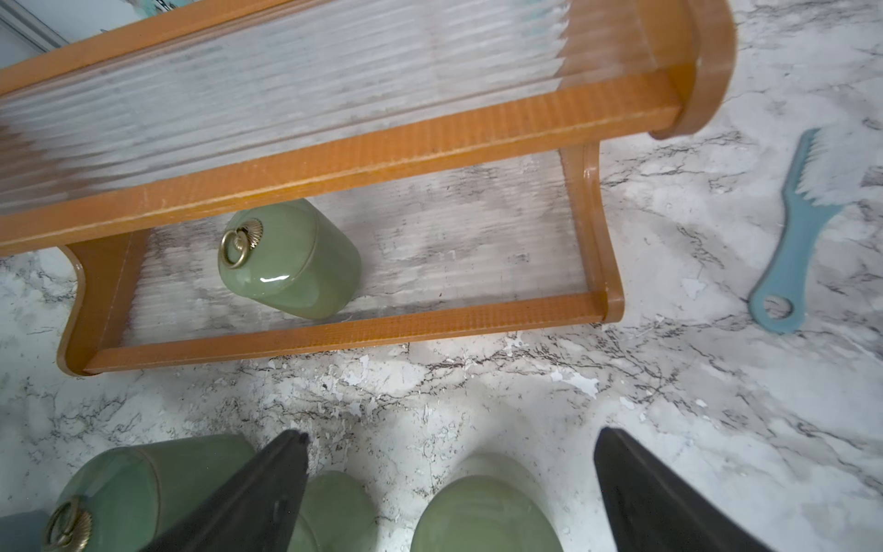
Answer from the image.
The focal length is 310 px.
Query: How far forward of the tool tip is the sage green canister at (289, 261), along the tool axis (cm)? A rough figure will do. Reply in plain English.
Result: Along the tool axis, the sage green canister at (289, 261) sits beyond the tool tip by 11 cm.
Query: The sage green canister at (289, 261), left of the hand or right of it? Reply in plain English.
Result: The lateral correction needed for the sage green canister at (289, 261) is to the left.
